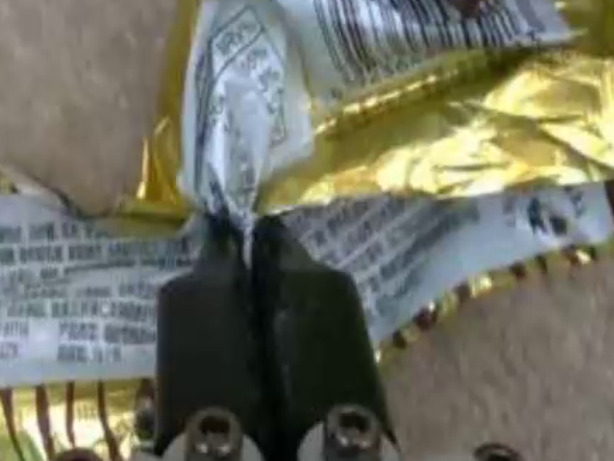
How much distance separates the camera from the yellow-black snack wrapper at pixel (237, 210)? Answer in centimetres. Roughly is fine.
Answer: 13cm or so.
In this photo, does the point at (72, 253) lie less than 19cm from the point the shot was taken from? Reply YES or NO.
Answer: YES.
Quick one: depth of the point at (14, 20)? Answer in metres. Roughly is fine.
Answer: Close to 0.13m.
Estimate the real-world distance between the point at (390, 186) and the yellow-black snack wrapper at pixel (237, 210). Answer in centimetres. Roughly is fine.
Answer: Somewhere around 3cm.
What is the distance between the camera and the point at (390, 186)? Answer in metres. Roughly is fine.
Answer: I'd say 0.13m.
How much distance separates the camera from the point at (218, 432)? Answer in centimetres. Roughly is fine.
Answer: Maybe 10cm.
